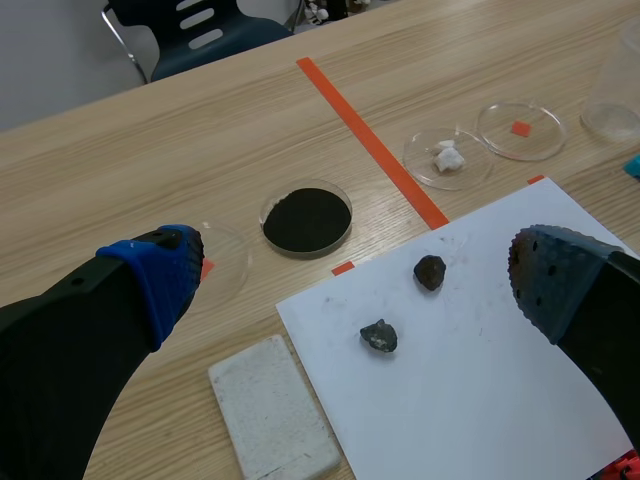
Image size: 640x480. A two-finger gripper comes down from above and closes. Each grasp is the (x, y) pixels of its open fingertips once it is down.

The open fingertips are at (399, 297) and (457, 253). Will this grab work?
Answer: Yes

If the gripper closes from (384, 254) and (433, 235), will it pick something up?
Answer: No

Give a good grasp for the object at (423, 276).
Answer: [[401, 266], [455, 282]]

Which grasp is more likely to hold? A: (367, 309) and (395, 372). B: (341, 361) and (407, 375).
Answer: A

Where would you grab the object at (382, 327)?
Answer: [[346, 335], [409, 345]]

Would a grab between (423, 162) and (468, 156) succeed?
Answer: Yes

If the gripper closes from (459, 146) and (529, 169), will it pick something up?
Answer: No

